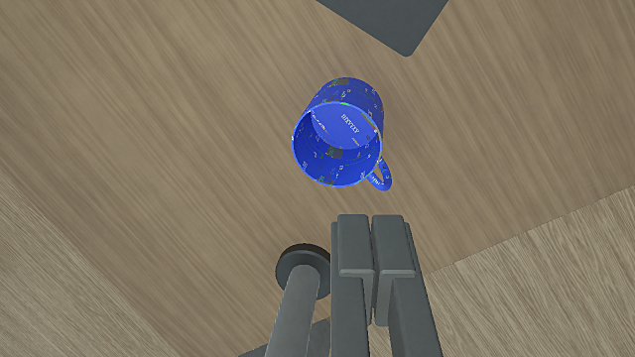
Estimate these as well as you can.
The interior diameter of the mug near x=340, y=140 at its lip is 3.5 inches.
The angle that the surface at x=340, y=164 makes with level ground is 90°.
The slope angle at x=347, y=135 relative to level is 0°.
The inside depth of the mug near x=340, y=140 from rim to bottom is 4.1 inches.
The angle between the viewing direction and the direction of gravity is 27°.
